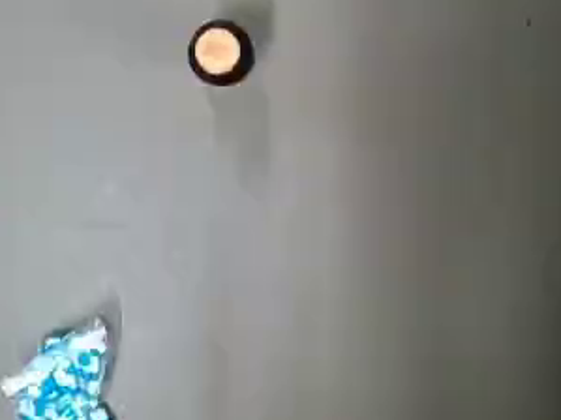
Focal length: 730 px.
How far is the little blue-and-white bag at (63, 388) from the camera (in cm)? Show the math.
True size ≈ 8.3 cm
Opposite edges: (5, 393), (104, 385)
Apparent size = √((104 - 5)² + (393 - 385)²) = 99 px
Depth = focal length × true size / apparent size = 730 × 8.3 / 99 = 61.2 cm
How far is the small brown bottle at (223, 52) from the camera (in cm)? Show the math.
True size ≈ 4.6 cm
Opposite edges: (188, 52), (254, 52)
Apparent size = 254 - 188 = 66 px
Depth = focal length × true size / apparent size = 730 × 4.6 / 66 = 50.9 cm
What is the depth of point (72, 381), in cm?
60.4
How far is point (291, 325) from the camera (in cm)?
60.7
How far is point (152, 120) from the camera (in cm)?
58.1
